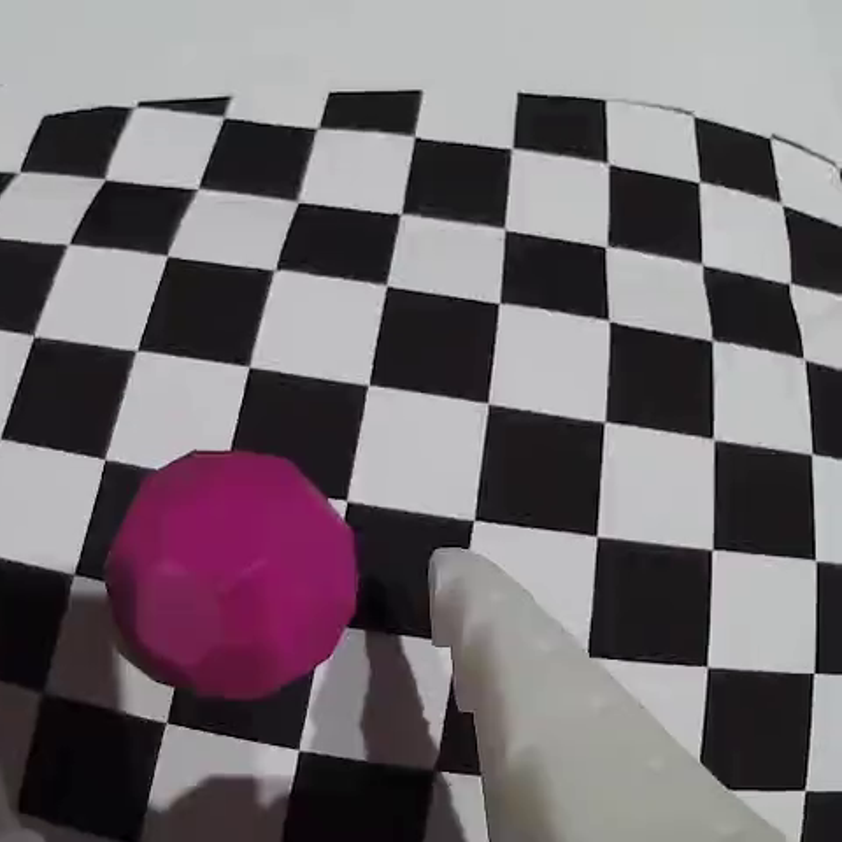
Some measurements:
- Pushing it away from the image centre, which direction does the pink ball go: right or left?
= left
- The pink ball gets reached by a sideways scan starting at the image centre if the scan goes which way, right or left?
= left
